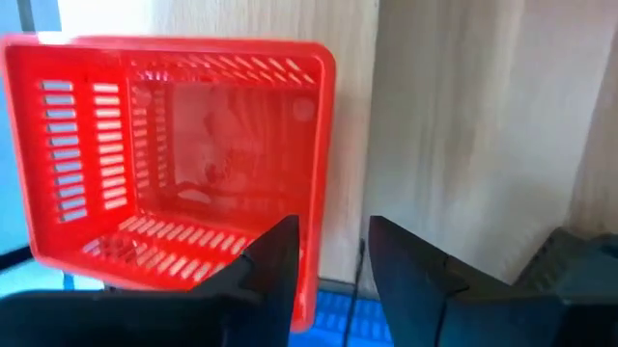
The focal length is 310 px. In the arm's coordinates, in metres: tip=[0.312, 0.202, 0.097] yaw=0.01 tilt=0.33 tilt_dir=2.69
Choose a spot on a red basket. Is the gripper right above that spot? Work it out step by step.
Red basket: pixel (179, 165)
Spot straight below the gripper: (366, 186)
Offset right in the image ≈ -0.121 m
Offset up in the image ≈ 0.007 m
Image right, in the arm's axes = (cos(yaw), sin(yaw)) = (cos(0.01), sin(0.01)) = (1.000, 0.010)
Image up, in the arm's axes = (-sin(yaw), cos(yaw)) = (-0.010, 1.000)
Move = offset right · image right + offset up · image up = -0.121 · (1.000, 0.010) + 0.007 · (-0.010, 1.000) = (-0.121, 0.006) m
New position = tip + move = (0.312, 0.202) + (-0.121, 0.006) = (0.191, 0.208) m
Distance to move = √((-0.121)² + 0.006²) = 0.121 m
Lined up (within 0.02 m)? 0.121 ≥ 0.02, so no
